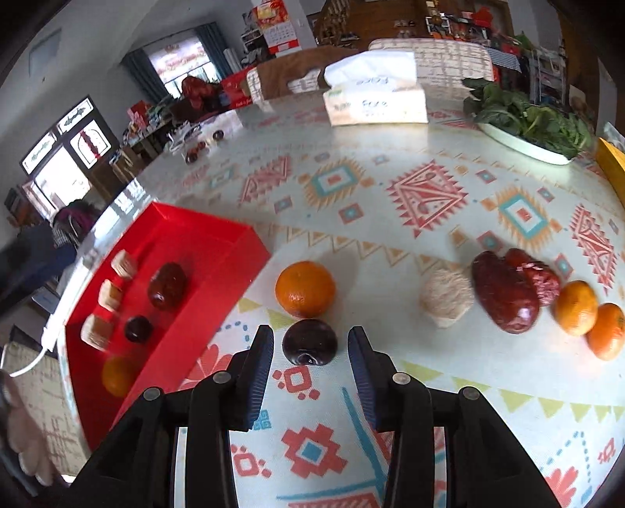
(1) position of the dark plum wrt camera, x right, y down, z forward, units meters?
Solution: (0.000, 0.036, 0.115)
